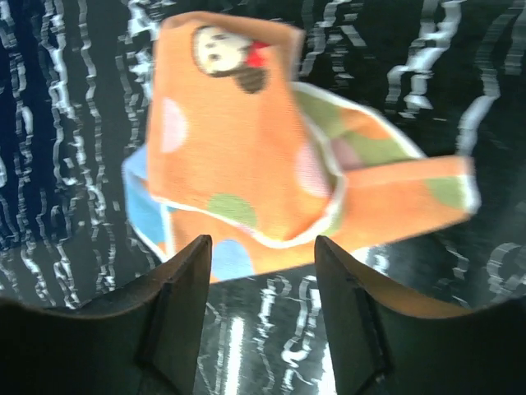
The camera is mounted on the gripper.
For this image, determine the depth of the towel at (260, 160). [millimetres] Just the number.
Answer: 214
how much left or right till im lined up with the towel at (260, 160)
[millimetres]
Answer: left: 2
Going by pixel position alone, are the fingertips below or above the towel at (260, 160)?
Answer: below
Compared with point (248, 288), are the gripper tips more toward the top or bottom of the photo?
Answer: top
